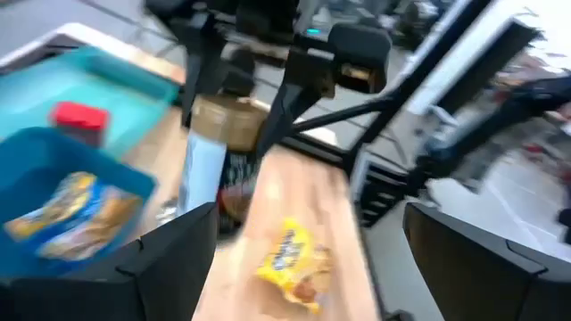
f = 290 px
<question>Would the gold lid have a bigger row number than the yellow packet at pixel (294, 267) in an image array where row 0 is the top?</question>
<answer>no</answer>
<question>Suppose a laser rangefinder on the camera measures both. Which reflection returns sooner, the gold lid or the yellow packet at pixel (294, 267)?</question>
<answer>the gold lid</answer>
<question>Which gripper side, left or right, should face the gold lid for a sideways push, as the camera sees it?</question>
<answer>left</answer>
